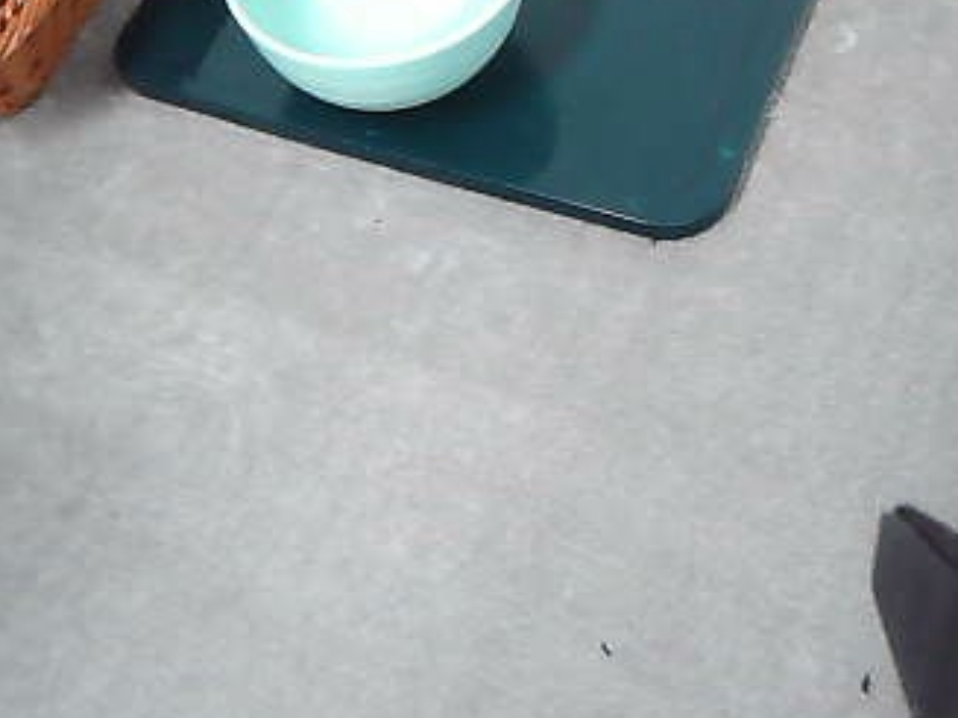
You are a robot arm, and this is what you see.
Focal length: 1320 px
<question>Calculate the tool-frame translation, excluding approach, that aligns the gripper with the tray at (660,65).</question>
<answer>right: 0.106 meters, then down: 0.053 meters</answer>
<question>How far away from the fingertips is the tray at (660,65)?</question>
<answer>0.421 meters</answer>
